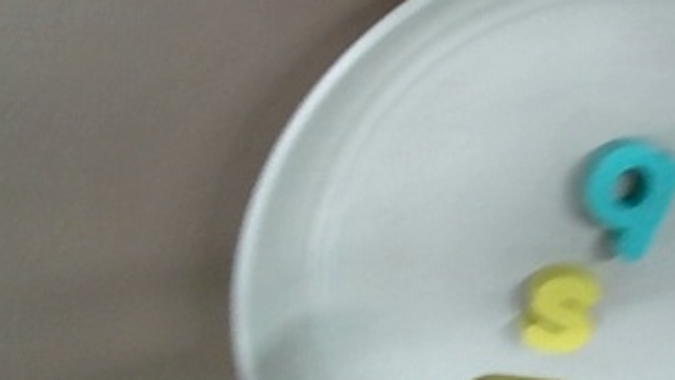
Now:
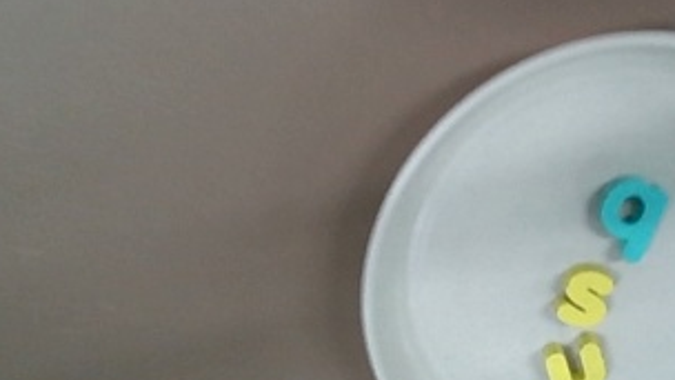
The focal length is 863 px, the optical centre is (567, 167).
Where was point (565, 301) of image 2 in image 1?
[532, 319]
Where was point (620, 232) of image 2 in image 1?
[614, 218]
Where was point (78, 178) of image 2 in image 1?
out of view
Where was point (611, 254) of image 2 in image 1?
[600, 250]
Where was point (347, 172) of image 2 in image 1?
[214, 133]
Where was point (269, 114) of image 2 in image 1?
[90, 46]
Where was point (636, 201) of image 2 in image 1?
[637, 174]
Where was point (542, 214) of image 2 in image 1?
[502, 195]
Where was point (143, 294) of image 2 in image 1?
out of view
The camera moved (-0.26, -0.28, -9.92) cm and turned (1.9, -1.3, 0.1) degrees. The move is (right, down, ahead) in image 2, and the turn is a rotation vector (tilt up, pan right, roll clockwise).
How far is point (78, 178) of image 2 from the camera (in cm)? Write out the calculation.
Match in image 1: out of view, so can't triangulate
Estimated depth ≈ 30.0 cm
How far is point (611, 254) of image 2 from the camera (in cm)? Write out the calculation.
Match in image 1: (600, 250)
Lens distortion: small
Corrected for the turn = (600, 250) rotated by (-1.9, 1.3, -0.1) degrees = (620, 279)
Parallax in y = 279 − 254 = 25 px
Pixels from centre = 279 − 167 = 112 px
Depth = (focal length × move down − pixels from centre × move ahead) / parallax = (863 × (-0.28) − 112 × (-9.92)) / 25 = (-241.64 − (-1111.04)) / 25 = 869.4 / 25 = 34.8 cm
